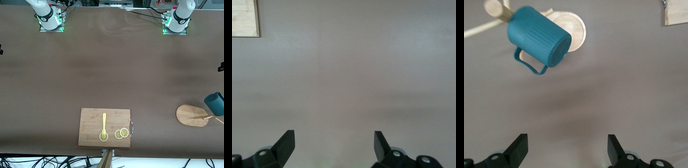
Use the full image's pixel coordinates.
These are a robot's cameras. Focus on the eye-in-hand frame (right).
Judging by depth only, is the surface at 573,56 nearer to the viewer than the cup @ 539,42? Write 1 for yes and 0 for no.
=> 0
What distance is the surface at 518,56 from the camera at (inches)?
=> 11.6 inches
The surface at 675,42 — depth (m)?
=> 0.546 meters
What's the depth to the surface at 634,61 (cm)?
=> 54.8 centimeters
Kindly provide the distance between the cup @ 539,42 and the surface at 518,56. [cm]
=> 8.7 centimeters
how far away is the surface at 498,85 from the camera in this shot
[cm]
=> 51.5 centimeters
